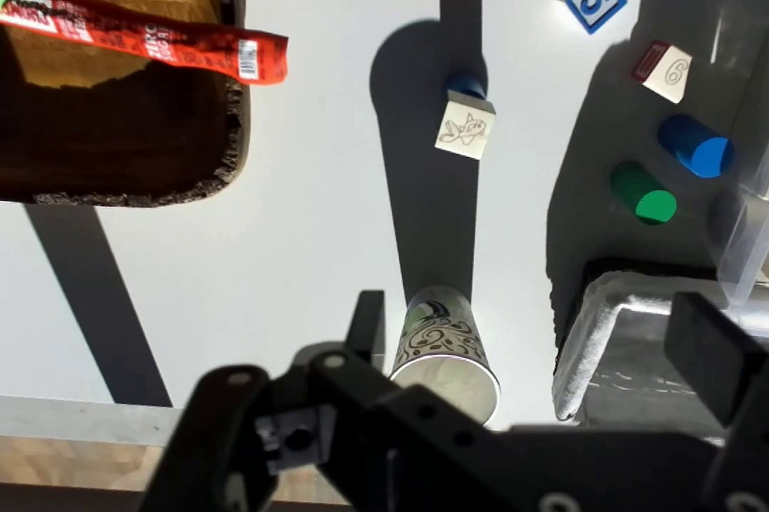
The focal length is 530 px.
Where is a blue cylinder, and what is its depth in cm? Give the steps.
Pixel: (691, 142)
Edges: (683, 165), (706, 126)
Size in pixels = √((706 − 683)² + (165 − 126)²) = 45 px
True size ≈ 3.1 cm
Depth = focal length × true size ÷ size in pixels = 530 × 3.1 ÷ 45 = 36.5 cm
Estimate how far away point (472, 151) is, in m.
0.326
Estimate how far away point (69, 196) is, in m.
0.378
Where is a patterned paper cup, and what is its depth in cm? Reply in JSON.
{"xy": [440, 363], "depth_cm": 39.9}
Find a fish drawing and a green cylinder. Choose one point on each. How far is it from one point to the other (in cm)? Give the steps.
Fish drawing: at (475, 126), depth ≈ 31.8 cm
Green cylinder: at (640, 192), depth ≈ 37.9 cm
Difference across the image ≈ 12.9 cm
Depth difference = 37.9 − 31.8 = 6.1 cm
Total distance = √(difference across the image² + depth difference²) = √(12.9² + 6.1²) = 14.3 cm
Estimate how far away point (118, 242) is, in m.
0.460
